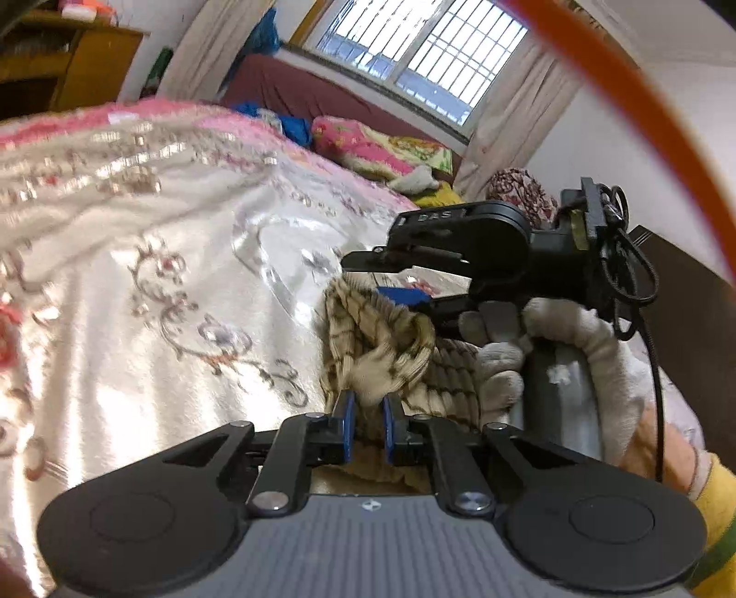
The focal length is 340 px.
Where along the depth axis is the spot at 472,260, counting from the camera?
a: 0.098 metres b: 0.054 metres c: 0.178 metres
c
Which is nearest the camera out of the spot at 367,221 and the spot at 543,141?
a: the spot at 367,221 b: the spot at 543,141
a
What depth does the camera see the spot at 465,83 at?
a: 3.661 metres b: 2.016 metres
b
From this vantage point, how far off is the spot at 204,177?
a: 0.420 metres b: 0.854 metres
a
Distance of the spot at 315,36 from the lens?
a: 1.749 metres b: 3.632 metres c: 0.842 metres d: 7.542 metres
a
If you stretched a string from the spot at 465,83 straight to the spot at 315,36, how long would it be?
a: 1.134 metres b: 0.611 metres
a
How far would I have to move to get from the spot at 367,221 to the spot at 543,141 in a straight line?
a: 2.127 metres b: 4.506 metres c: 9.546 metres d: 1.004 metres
a
